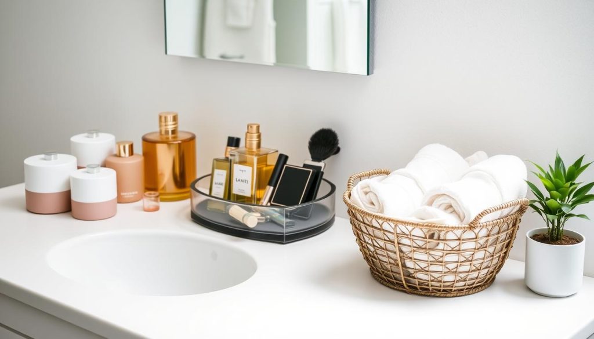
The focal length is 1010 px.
Query: In the real world, how wide is the gold perfume bottle @ [170, 159]?
Result: 0.3 ft
Query: Camera distance of the small glass bottle with label @ [251, 168]?
Result: 5.8 ft
Query: Am I right that the makeup brush @ [319, 154] is wider than 0.1 ft?
Result: yes
Query: Tell me if the small glass bottle with label @ [251, 168] would slide into a 0.3 ft opening without touching the sides.
Result: yes
